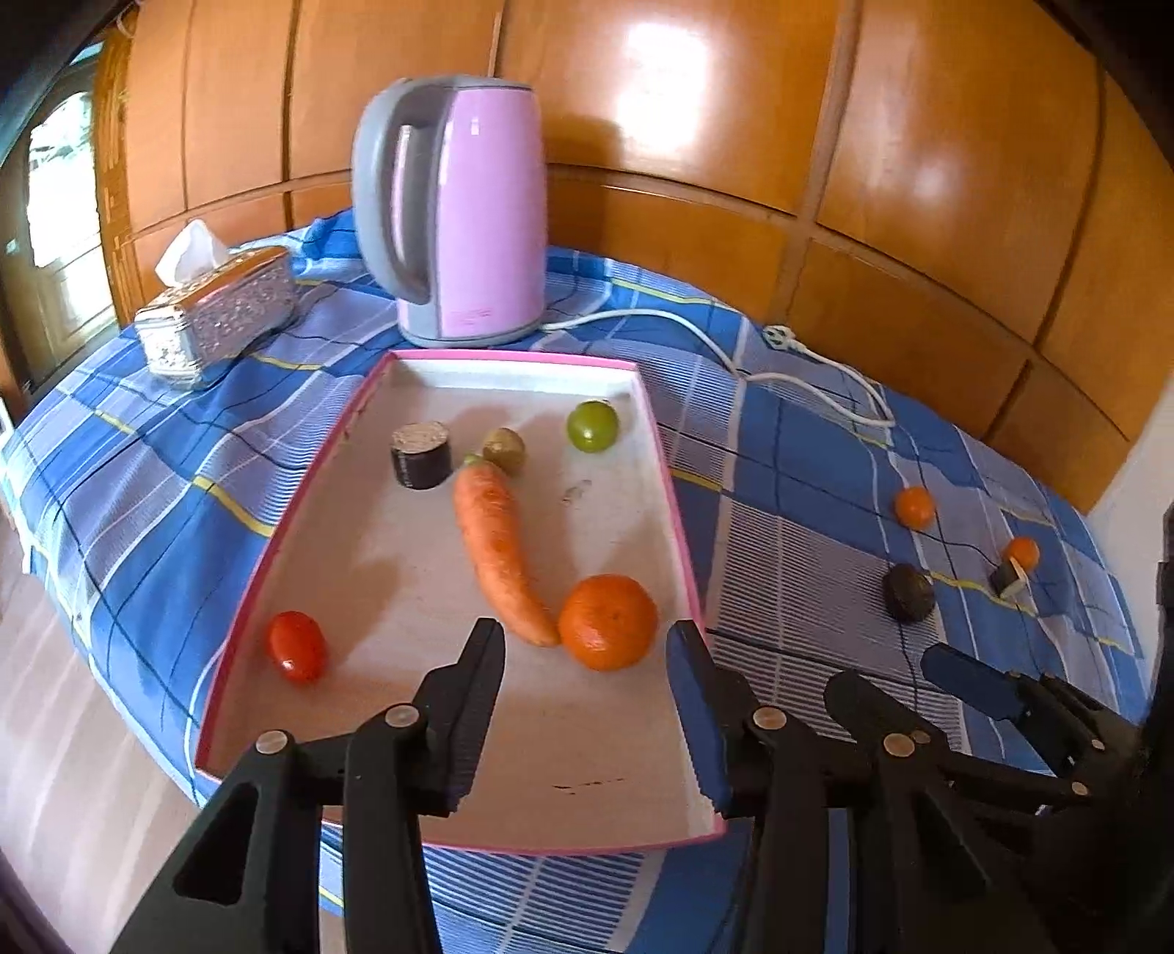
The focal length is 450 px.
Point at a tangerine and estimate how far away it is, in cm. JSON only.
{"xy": [609, 614], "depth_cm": 16.3}
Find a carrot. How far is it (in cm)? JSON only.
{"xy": [486, 511], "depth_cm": 20.0}
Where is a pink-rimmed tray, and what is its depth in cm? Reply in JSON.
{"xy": [585, 759], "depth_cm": 15.3}
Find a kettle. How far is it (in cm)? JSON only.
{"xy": [446, 164], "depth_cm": 24.6}
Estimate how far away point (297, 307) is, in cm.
41.3
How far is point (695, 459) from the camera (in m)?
0.296
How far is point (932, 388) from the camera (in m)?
0.451
